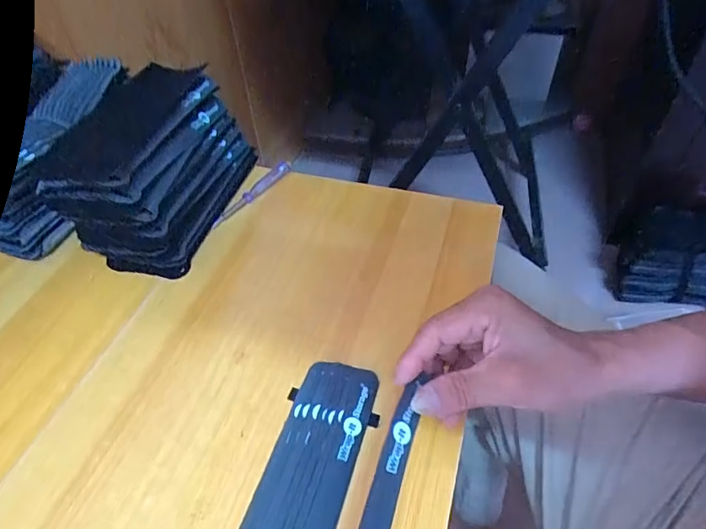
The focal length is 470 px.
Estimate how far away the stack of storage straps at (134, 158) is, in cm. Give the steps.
Edge pixels: (82, 245), (228, 111)
Actual size: about 19.8 cm
Apparent size = sqrt((228 - 82)^2 + (245 - 111)^2) = 198 px
Distance from the camera = focal length * actual size / apparent size = 470 * 19.8 / 198 = 47.0 cm
